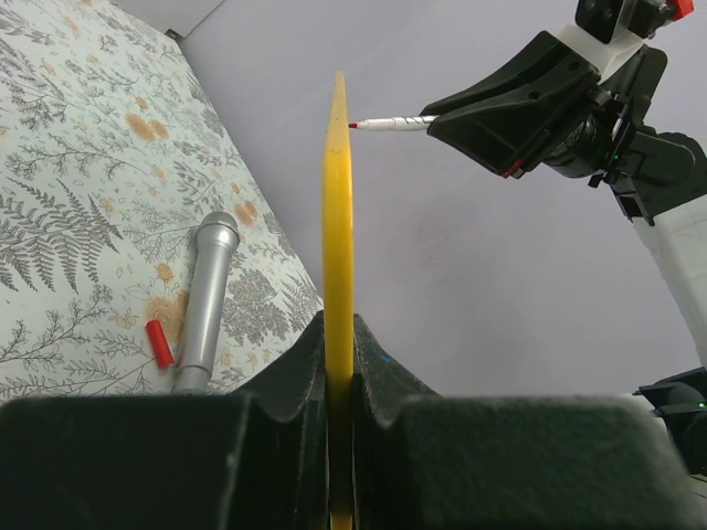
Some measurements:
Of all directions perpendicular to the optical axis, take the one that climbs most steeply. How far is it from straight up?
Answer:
15 deg
